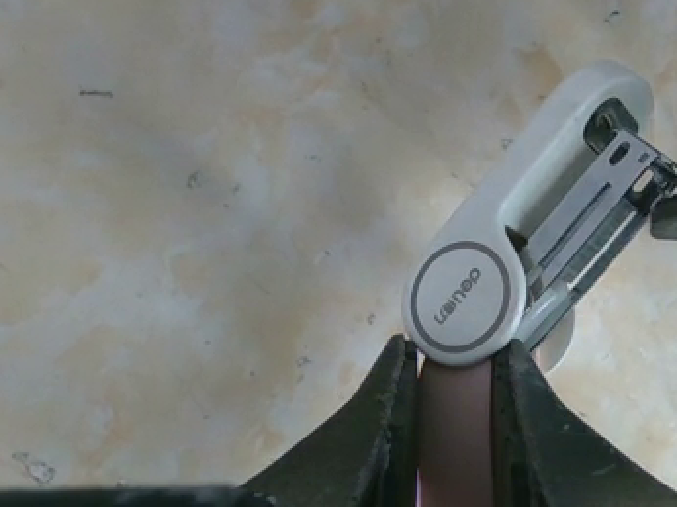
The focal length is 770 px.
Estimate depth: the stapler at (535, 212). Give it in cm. 14.0 cm
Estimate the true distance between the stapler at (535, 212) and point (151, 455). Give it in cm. 11.7 cm
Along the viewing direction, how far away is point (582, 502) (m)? 0.071 m
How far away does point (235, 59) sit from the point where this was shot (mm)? 206 mm
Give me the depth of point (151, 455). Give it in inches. 7.8 in
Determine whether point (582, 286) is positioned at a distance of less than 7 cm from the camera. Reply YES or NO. NO
